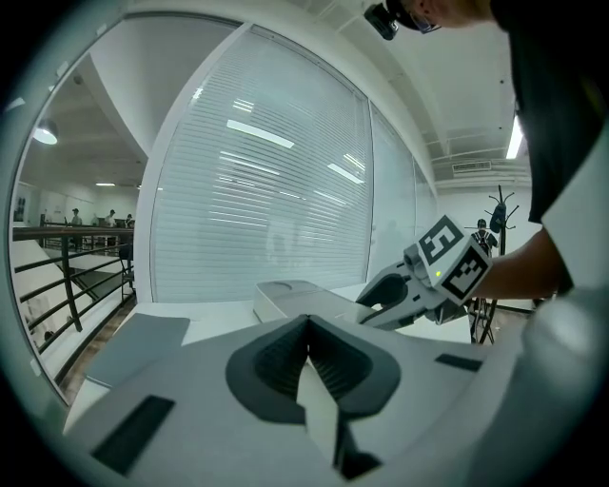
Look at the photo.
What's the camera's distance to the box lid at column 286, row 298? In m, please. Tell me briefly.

About 0.350 m.

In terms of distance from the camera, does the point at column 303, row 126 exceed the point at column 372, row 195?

No.

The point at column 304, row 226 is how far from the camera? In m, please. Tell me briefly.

Roughly 0.613 m from the viewpoint.

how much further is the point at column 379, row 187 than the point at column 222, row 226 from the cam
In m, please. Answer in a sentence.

Depth difference is 0.508 m.

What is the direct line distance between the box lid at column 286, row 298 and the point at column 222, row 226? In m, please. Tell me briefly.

Somewhere around 0.309 m.

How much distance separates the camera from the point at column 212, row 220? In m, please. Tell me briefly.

0.413 m, roughly.

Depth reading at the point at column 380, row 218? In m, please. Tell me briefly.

0.958 m, roughly.

